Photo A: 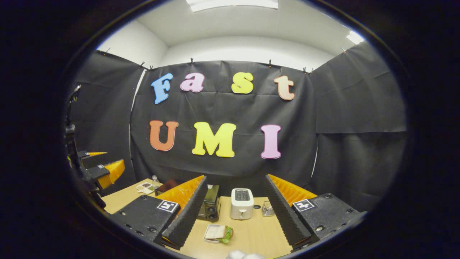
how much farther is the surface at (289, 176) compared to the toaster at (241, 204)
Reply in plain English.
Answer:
About 33cm further away.
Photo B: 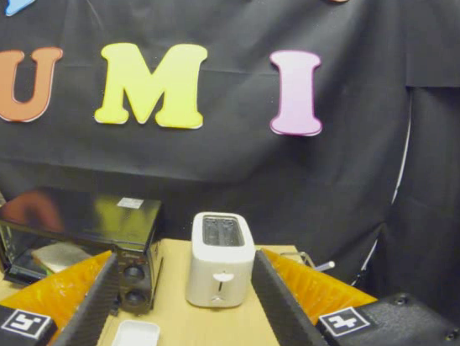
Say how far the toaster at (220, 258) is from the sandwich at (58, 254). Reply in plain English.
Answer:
It's about 32cm.
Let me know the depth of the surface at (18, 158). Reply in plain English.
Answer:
69cm.
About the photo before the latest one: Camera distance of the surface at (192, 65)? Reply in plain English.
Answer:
96cm, roughly.
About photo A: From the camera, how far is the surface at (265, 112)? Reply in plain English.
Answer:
The camera is 87cm from the surface at (265, 112).
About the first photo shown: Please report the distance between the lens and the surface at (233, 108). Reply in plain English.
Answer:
The surface at (233, 108) sits about 90cm away.
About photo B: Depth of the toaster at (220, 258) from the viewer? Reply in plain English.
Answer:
I'd say 45cm.
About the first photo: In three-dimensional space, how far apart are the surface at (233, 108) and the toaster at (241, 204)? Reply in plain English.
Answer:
75cm or so.
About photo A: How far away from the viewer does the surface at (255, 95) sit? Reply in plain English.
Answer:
About 91cm.
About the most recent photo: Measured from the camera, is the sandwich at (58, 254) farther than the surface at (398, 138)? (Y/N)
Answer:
N
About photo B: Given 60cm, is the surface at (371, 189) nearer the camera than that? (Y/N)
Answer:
N
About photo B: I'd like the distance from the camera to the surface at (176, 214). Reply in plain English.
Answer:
I'd estimate 78cm.
